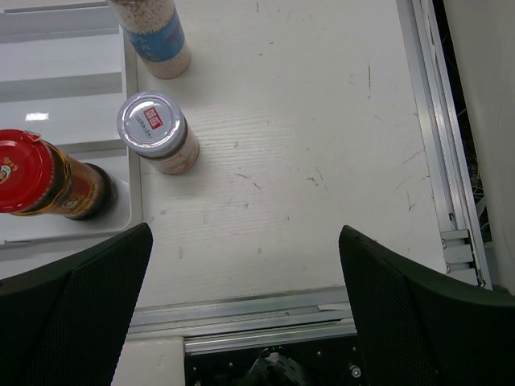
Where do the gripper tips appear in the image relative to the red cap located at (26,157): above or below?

below

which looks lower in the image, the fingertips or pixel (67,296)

pixel (67,296)

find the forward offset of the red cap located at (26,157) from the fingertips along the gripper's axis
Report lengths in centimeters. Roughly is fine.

9 centimeters

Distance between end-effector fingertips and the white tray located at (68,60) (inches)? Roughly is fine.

15 inches

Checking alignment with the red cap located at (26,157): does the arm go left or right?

left

